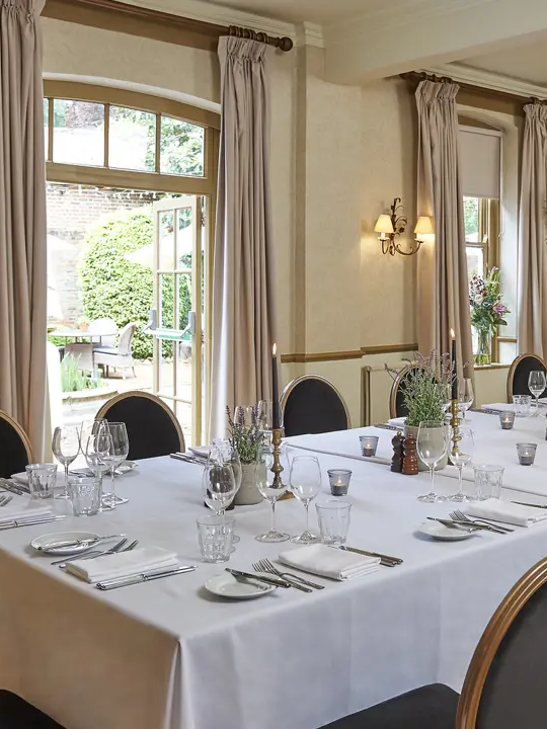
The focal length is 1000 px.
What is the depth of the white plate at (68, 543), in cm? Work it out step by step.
Opposite edges: (30, 543), (95, 543)
Physical span ≈ 14.2 cm
Span in pixels = 95 - 30 = 65 px
Distance = focal length * physical span / span in pixels = 1000 * 14.2 / 65 = 218.5 cm
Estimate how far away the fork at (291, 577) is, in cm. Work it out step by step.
Opposite edges: (255, 562), (321, 589)
Physical span ≈ 14.2 cm
Span in pixels = sqrt((321 - 255)^2 + (589 - 562)^2) = 71 px
Distance = focal length * physical span / span in pixels = 1000 * 14.2 / 71 = 200.0 cm
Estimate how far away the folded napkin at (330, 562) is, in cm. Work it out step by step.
Opposite edges: (284, 551), (370, 572)
Physical span ≈ 18.3 cm
Span in pixels = sqrt((370 - 284)^2 + (572 - 551)^2) = 89 px
Distance = focal length * physical span / span in pixels = 1000 * 18.3 / 89 = 205.6 cm
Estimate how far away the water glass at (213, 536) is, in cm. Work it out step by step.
Opposite edges: (215, 515), (215, 563)
Physical span ≈ 10.3 cm
Span in pixels = 563 - 515 = 48 px
Distance = focal length * physical span / span in pixels = 1000 * 10.3 / 48 = 214.6 cm
